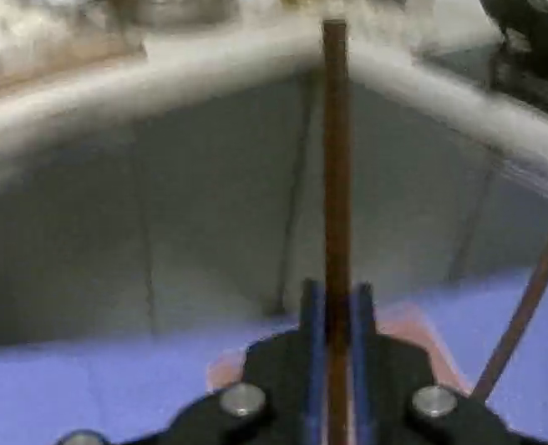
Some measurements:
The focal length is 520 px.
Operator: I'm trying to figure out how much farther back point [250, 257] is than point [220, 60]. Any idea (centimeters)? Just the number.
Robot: 33.6
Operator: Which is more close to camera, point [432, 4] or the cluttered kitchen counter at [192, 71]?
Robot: cluttered kitchen counter at [192, 71]
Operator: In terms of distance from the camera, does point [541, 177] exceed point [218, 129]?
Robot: no
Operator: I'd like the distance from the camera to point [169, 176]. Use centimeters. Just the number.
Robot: 79.6
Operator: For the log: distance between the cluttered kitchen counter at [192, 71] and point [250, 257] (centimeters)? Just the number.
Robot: 47.6
